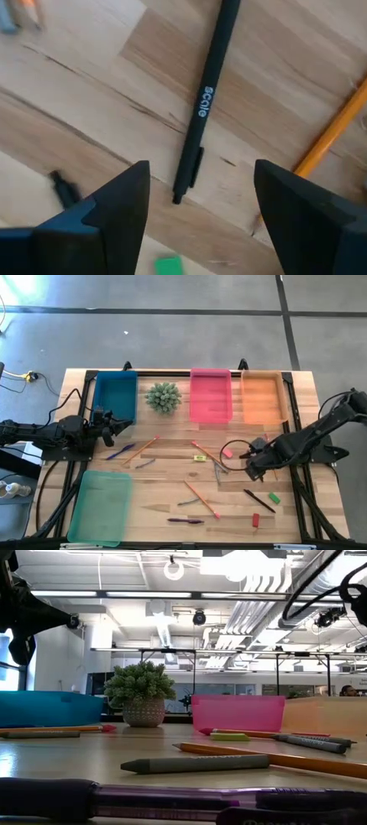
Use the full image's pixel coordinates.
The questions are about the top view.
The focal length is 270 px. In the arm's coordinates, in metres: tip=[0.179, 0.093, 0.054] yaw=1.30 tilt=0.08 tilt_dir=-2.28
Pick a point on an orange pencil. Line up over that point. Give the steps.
Orange pencil: pixel (363, 91)
Going straight down, the gripper lands at: (203, 123)
Error right in the picture ~ 0.094 m
Error up in the picture ~ 0.020 m
Picture right, in the arm's axes = (cos(yaw), sin(yaw)) = (cos(1.30), sin(1.30)) = (0.267, 0.964)
Picture up, in the arm's axes = (-sin(yaw), cos(yaw)) = (-0.964, 0.267)
Move = error right * picture right + error up * picture up = 0.094 * (0.267, 0.964) + 0.020 * (-0.964, 0.267) = (0.006, 0.096) m
New position = tip + move = (0.179, 0.093) + (0.006, 0.096) = (0.185, 0.189) m
Length of the move = sqrt(0.006**2 + 0.096**2) = 0.096 m
Lined up to begin with (within 0.02 m)? 0.096 >= 0.02, so no
